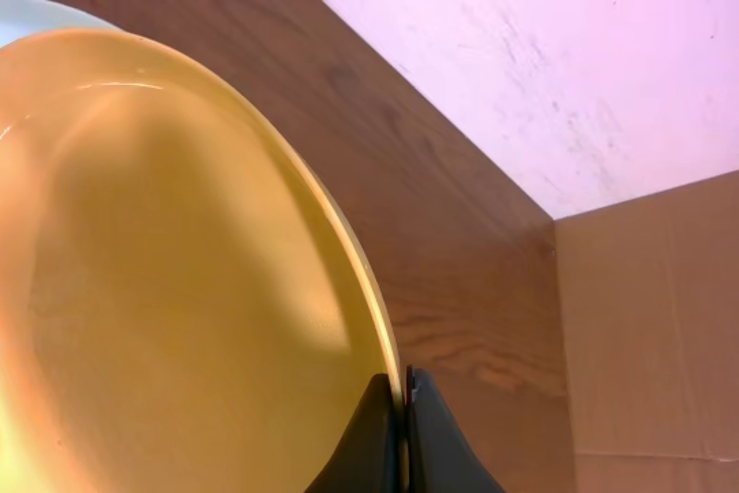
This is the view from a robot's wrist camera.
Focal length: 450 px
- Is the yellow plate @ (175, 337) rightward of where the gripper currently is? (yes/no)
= No.
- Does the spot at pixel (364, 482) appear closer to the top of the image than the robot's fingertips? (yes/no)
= No.
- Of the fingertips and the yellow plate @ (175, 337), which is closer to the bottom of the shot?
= The fingertips.
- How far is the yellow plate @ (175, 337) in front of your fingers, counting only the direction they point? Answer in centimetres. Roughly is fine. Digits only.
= 4
